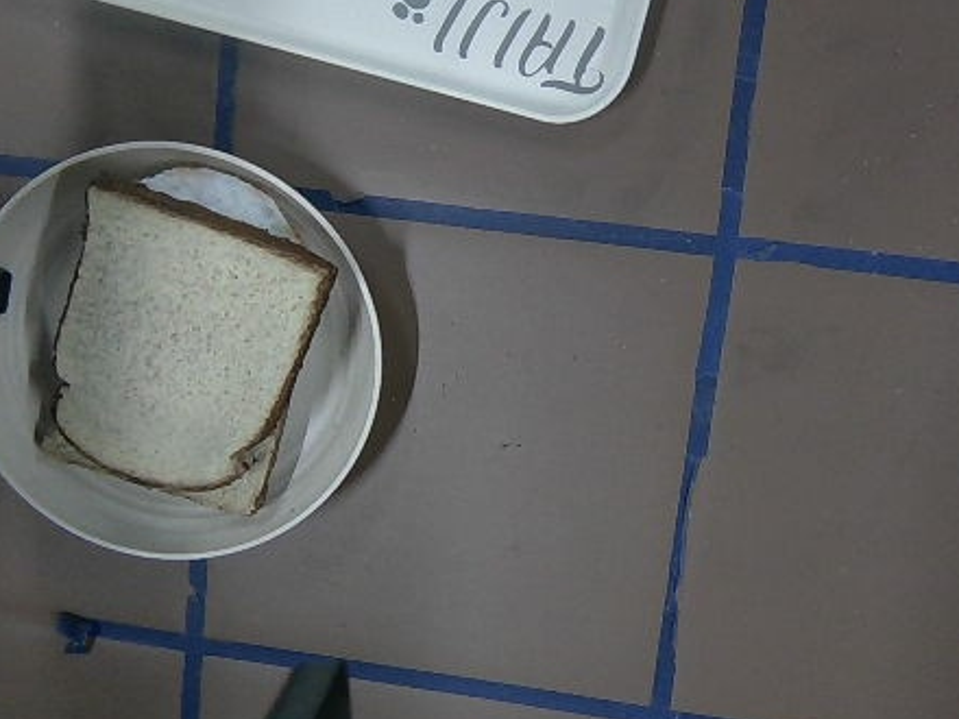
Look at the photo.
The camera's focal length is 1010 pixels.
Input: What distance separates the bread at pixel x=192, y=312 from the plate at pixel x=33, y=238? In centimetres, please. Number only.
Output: 9.3
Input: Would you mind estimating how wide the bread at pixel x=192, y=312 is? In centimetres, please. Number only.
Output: 11.3
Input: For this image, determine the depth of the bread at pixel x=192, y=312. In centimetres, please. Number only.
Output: 46.3
